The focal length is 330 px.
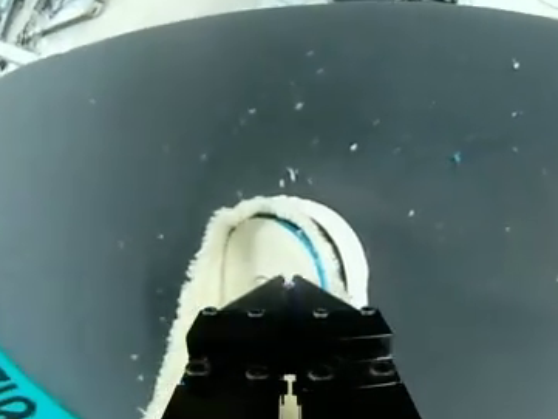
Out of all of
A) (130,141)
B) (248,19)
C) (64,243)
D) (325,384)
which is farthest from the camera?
(64,243)

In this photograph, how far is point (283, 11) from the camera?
0.565 ft

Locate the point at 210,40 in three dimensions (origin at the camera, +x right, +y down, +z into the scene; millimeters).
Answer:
(-45, -108, 189)

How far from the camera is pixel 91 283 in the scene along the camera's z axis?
230 millimetres

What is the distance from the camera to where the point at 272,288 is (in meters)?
0.103

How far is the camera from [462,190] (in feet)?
0.471

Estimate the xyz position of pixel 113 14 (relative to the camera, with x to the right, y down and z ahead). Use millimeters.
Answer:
(-809, -897, 1211)

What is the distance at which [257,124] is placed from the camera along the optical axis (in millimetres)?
179

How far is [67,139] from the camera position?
241 mm

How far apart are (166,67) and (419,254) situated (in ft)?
0.648

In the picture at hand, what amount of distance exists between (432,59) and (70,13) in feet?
6.155

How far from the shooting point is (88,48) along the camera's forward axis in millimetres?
236

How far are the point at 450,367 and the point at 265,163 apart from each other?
15.5 centimetres

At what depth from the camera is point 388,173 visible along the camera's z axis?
0.156 m

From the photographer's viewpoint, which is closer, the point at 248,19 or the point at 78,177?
the point at 248,19

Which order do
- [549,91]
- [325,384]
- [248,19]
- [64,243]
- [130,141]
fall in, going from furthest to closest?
[64,243], [130,141], [248,19], [549,91], [325,384]

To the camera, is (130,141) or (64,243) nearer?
(130,141)

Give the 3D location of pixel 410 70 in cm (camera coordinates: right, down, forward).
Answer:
(6.9, -7.1, 14.9)

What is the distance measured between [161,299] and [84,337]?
0.379 feet

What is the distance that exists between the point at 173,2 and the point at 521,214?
1380 millimetres

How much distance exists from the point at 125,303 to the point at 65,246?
85 millimetres

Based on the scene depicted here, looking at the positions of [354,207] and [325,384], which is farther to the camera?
[354,207]

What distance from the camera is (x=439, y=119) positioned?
14.6cm
